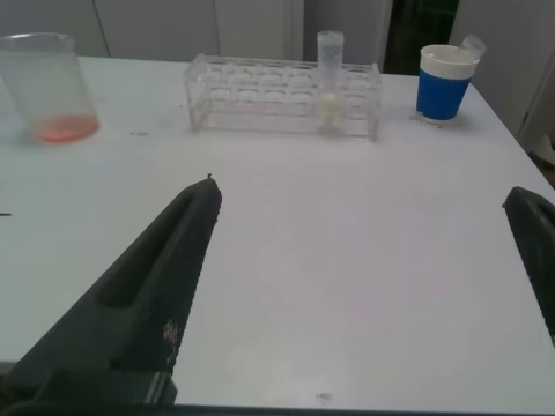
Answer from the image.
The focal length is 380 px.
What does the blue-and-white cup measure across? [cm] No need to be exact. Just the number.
7
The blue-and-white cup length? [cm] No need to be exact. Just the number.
10
